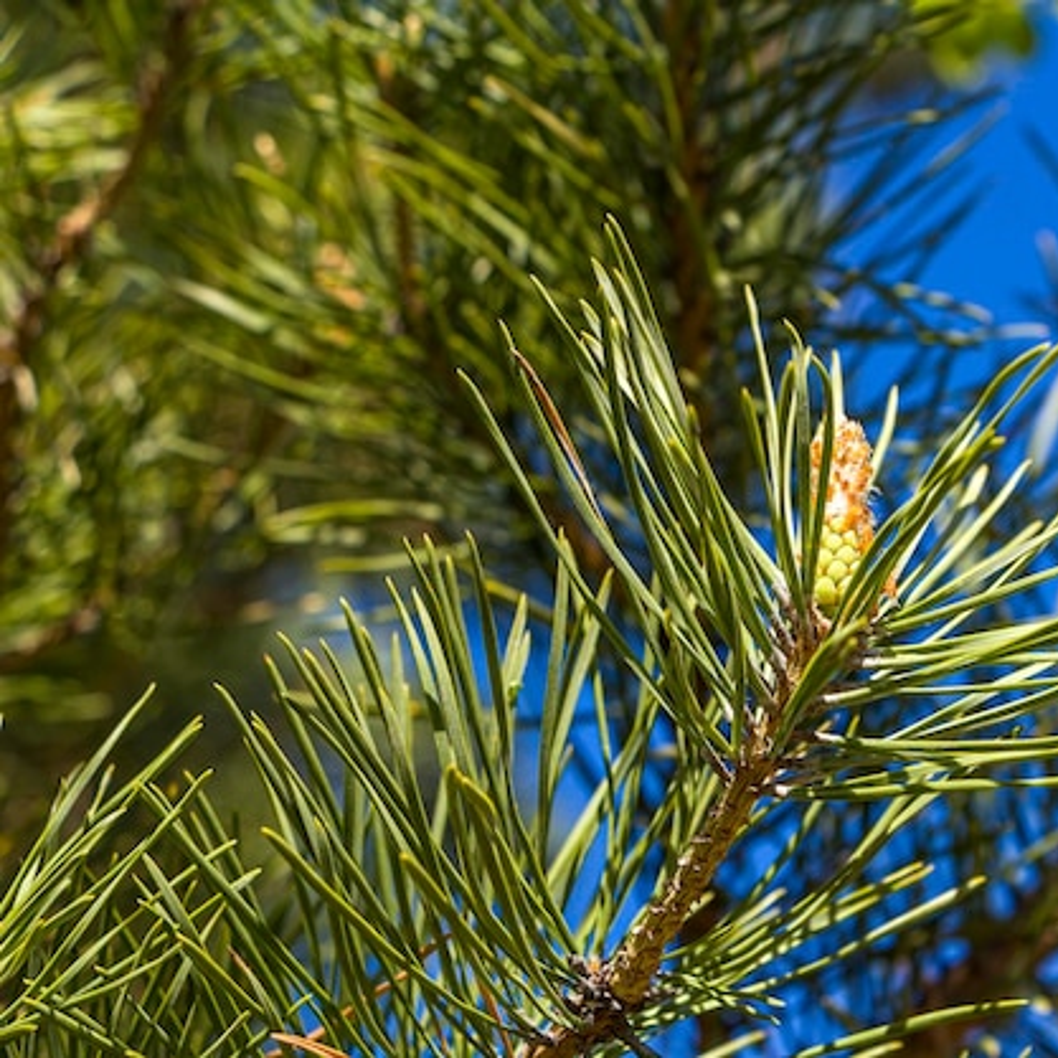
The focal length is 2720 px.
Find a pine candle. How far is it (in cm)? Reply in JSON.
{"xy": [843, 513], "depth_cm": 31.8}
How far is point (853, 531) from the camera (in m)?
0.318
